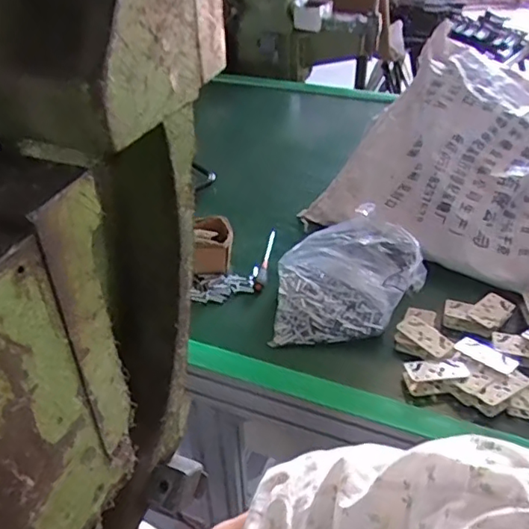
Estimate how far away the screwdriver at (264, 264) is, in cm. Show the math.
Edge pixels: (275, 232), (254, 292)
Physical size across the view ≈ 11.1 cm
Apparent size = sqrt((275 - 254)^2 + (292 - 232)^2) = 64 px
Focal length ≈ 570 px
Distance = focal length * physical size / apparent size = 570 * 11.1 / 64 = 98.9 cm
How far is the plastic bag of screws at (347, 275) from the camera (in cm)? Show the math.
Edge pixels: (277, 273), (427, 273)
Physical size across the view ≈ 23.2 cm
Apparent size = 427 - 277 = 150 px
Distance = focal length * physical size / apparent size = 570 * 23.2 / 150 = 88.2 cm
